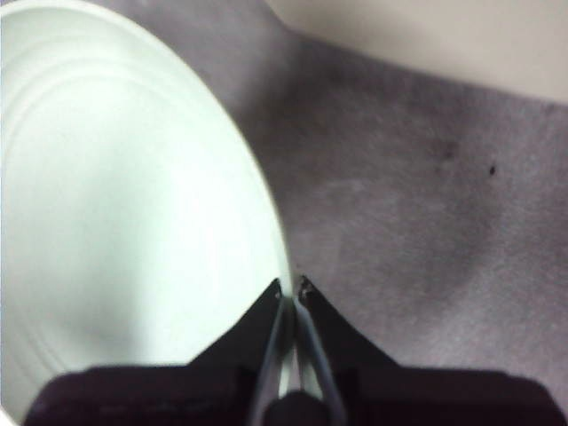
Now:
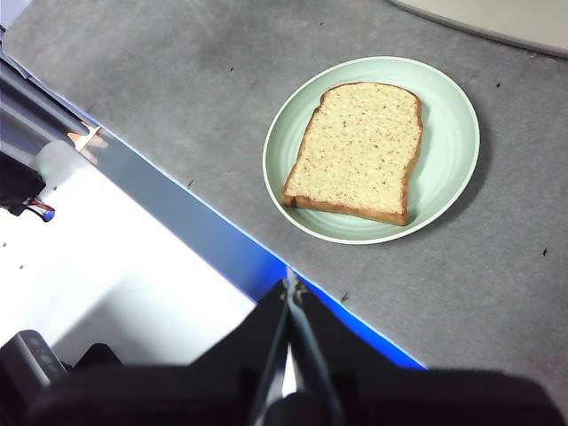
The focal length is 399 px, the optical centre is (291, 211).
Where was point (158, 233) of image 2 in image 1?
out of view
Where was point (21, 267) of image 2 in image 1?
out of view
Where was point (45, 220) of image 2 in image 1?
out of view
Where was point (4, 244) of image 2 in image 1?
out of view
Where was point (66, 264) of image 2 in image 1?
out of view
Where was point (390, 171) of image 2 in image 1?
hidden
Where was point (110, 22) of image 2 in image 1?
out of view
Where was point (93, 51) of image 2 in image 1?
out of view
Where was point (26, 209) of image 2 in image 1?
out of view
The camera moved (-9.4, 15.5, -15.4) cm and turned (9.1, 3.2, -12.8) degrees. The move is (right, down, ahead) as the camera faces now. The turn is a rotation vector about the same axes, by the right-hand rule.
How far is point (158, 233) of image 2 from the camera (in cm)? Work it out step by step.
In image 1: out of view, so can't triangulate
Estimated depth: about 43.5 cm
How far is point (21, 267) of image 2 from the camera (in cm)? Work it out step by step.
In image 1: out of view, so can't triangulate
Estimated depth: about 47.0 cm
